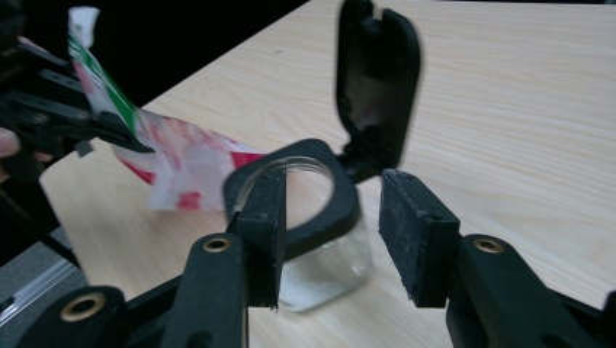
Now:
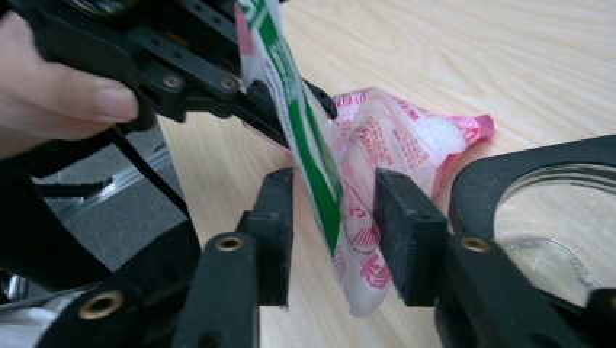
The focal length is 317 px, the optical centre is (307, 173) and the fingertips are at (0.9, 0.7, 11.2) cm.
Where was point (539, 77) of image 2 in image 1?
[330, 118]
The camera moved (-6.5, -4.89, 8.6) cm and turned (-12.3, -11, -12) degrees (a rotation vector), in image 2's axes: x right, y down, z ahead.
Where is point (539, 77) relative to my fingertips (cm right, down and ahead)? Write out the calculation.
Same point in image 1: (330, 118)
Lens distortion: small
With the camera's turn undone = (330, 118) rotated by (12.3, 11, 12) degrees = (416, 54)
Shift in x = 416 - 539 = -123 px
Pixels from centre = 416 - 307 = 109 px
Depth = (focal length × move right - pixels from centre × move ahead) / shift = (317 × (-6.5) - 109 × 8.6) / (-123) = (-2060.5 - 937.4) / (-123) = -2997.9 / (-123) = 24.4 cm
Right of the camera ≈ 18.1 cm
Down from the camera ≈ -7.5 cm
Offset = (right, down, depth) - fingertips = (18.1, -7.5, 24.4) - (0.9, 0.7, 11.2) = (17.2, -8.2, 13.2) cm
Between the fingers? no
